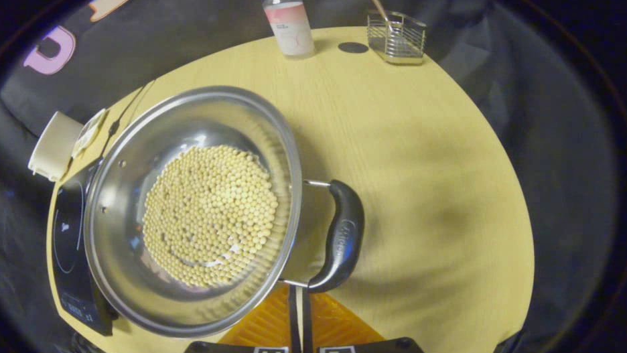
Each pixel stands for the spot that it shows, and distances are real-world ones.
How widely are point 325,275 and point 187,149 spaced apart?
0.24m

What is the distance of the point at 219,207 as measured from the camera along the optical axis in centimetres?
20.5

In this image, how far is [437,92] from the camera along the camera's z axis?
0.27 metres

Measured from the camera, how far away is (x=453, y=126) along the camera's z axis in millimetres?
233

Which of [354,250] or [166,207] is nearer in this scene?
[354,250]

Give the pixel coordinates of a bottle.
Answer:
[289, 19]

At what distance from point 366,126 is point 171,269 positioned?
292 millimetres

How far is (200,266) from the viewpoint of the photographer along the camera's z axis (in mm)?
179

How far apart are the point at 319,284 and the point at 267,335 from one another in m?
0.05

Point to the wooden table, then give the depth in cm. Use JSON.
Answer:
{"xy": [434, 177], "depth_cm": 20.5}

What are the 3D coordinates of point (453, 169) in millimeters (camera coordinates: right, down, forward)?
(159, -14, 206)

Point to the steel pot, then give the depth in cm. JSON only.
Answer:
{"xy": [132, 157], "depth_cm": 21.2}

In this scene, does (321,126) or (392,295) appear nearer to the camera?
(392,295)

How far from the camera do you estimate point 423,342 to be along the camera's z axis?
12.4 cm

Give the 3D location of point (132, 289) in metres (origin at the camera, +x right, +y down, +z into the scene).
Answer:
(-0.201, 0.137, 0.143)

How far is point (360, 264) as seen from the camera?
0.570ft

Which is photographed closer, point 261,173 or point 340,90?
point 261,173

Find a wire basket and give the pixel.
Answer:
[397, 37]

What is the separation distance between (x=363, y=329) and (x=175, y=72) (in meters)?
0.63

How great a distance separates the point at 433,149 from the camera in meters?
0.22

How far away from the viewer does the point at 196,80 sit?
0.36 meters
